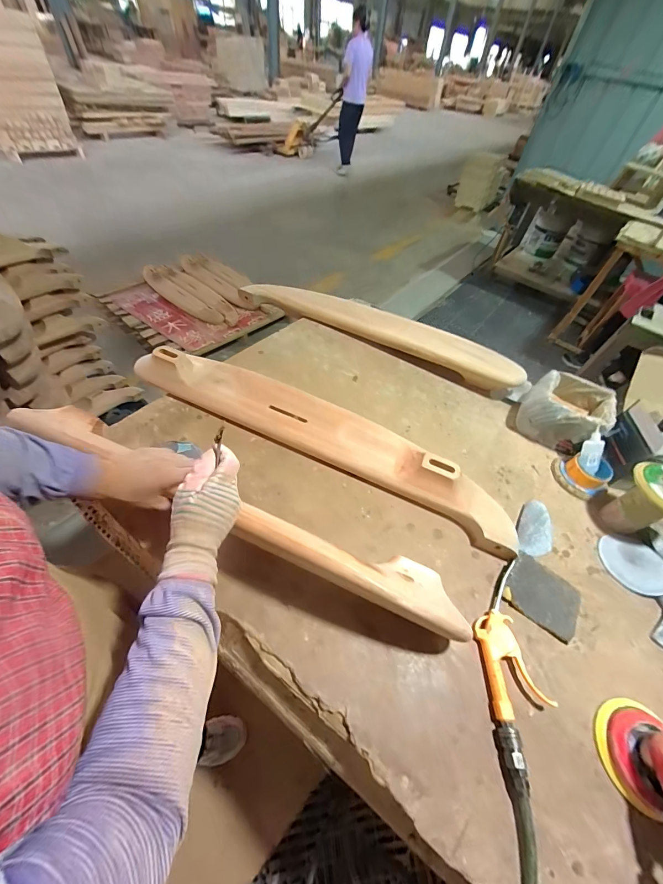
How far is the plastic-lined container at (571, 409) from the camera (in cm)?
76.9
